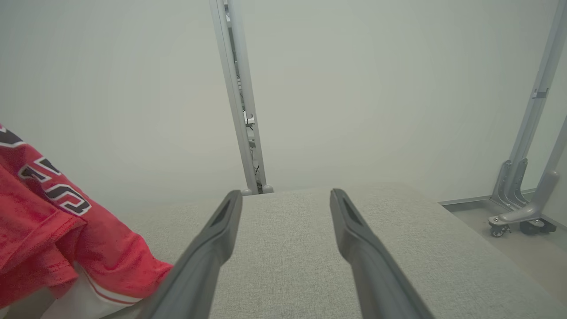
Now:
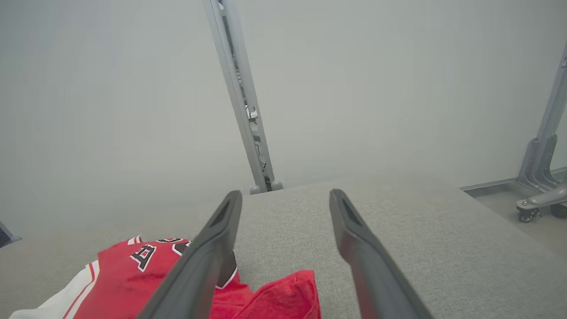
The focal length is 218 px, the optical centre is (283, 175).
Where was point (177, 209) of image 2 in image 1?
[173, 205]
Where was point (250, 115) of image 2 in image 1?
[247, 120]
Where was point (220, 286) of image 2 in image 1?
hidden
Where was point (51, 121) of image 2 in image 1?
[49, 112]
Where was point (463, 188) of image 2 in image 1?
[441, 203]
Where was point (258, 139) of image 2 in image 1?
[253, 144]
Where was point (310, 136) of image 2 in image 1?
[302, 145]
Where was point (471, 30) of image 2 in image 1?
[453, 59]
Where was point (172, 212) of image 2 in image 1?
[168, 208]
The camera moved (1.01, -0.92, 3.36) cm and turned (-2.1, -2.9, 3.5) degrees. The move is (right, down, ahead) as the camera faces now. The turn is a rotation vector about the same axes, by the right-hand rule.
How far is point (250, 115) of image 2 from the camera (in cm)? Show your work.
Same point in image 1: (247, 120)
Lens distortion: small
Without the rotation = (247, 120) rotated by (2.1, 2.9, -3.5) degrees = (254, 114)
Shift in x = 254 - 250 = 4 px, too small to triangulate
Estimated depth: about 67.6 cm
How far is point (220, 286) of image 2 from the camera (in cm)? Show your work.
Same point in image 1: hidden, so can't triangulate
Estimated depth: about 22.9 cm
